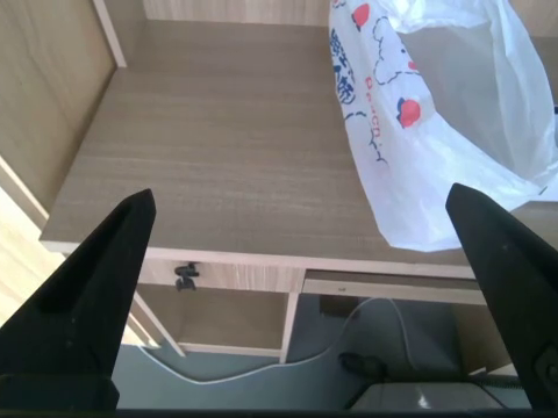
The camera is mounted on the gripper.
depth margin the point at <214, 117> over the point at <539, 280>: 45.0cm
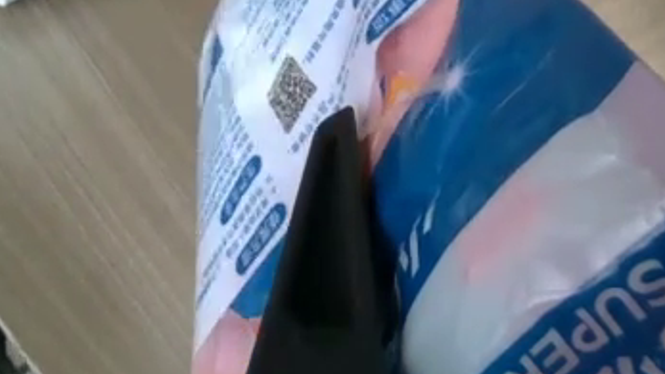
depth margin the point at <35, 39> over the point at <284, 77>: 24.7cm
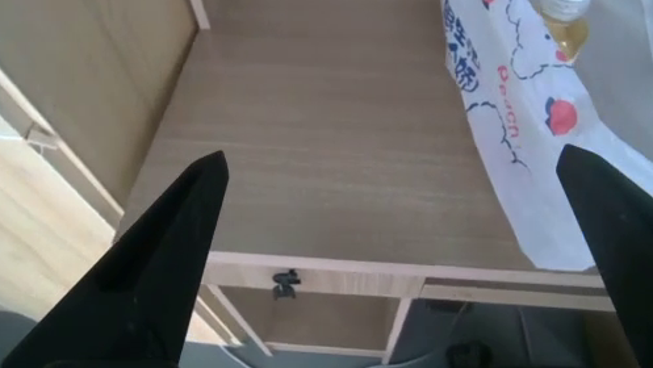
depth margin the point at <448, 34> over the point at <17, 70>: 11.2cm
